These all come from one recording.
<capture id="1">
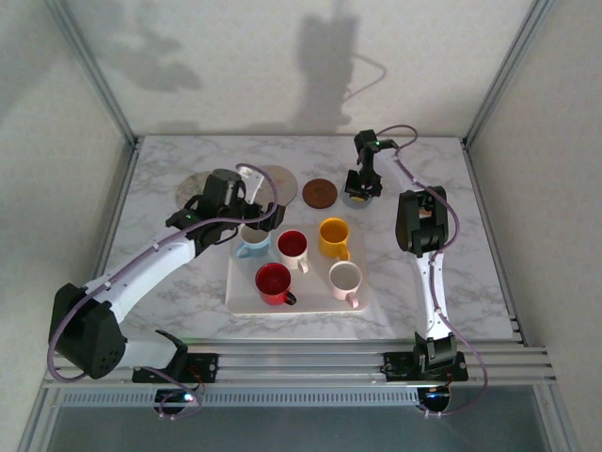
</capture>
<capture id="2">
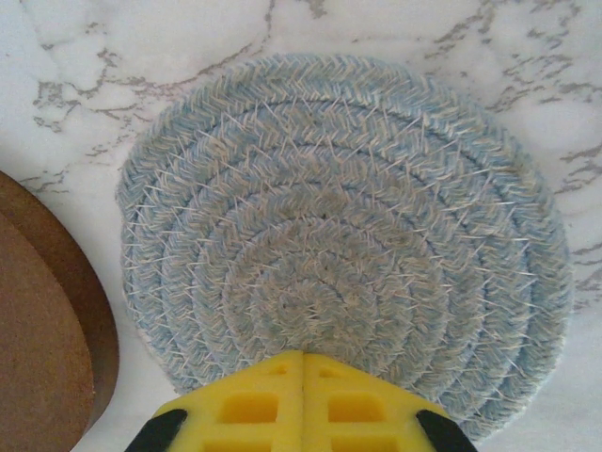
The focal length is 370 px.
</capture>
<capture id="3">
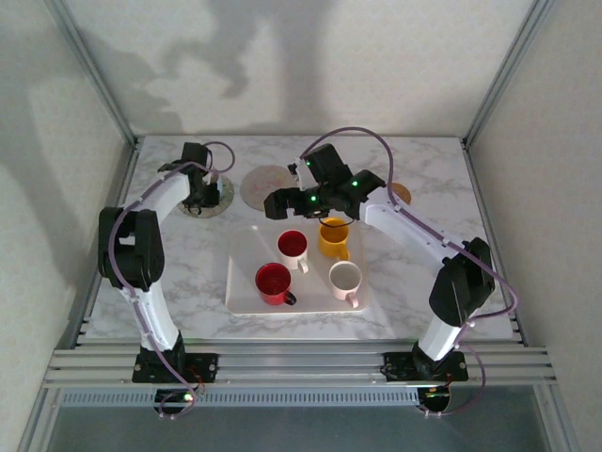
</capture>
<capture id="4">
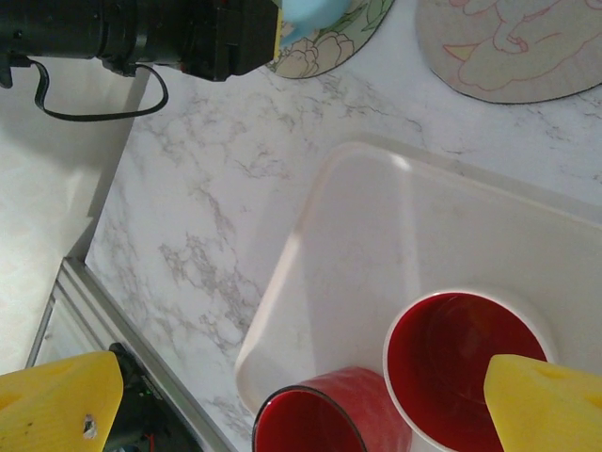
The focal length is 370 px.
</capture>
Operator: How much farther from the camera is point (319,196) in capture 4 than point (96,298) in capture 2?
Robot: 0.240 metres
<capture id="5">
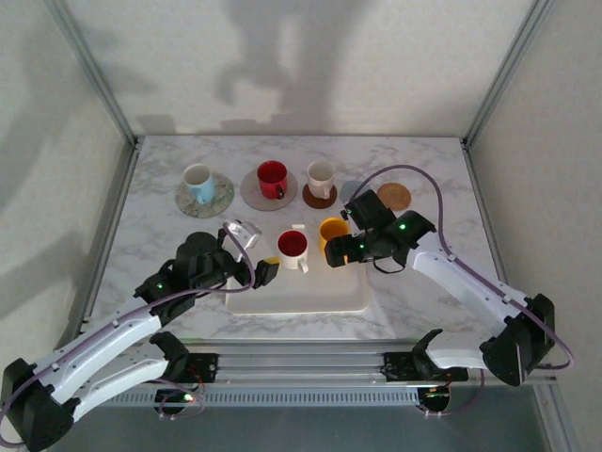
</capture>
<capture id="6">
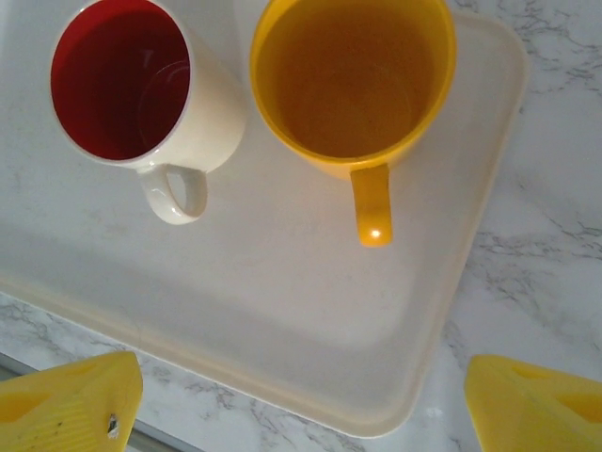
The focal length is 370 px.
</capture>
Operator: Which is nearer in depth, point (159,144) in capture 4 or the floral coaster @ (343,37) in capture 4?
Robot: the floral coaster @ (343,37) in capture 4
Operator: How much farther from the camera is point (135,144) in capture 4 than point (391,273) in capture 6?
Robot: 0.291 metres
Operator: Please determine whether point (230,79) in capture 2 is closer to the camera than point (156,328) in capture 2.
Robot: yep
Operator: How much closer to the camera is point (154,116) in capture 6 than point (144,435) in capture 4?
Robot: 0.176 metres
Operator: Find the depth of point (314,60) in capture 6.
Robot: 0.207 metres
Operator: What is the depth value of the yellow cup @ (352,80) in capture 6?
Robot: 0.230 metres
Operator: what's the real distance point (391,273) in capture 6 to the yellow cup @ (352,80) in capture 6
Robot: 0.124 metres
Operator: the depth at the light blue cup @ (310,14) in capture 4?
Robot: 0.321 metres
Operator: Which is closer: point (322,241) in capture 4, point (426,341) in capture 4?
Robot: point (426,341) in capture 4
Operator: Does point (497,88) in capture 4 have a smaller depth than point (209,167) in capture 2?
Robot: nope
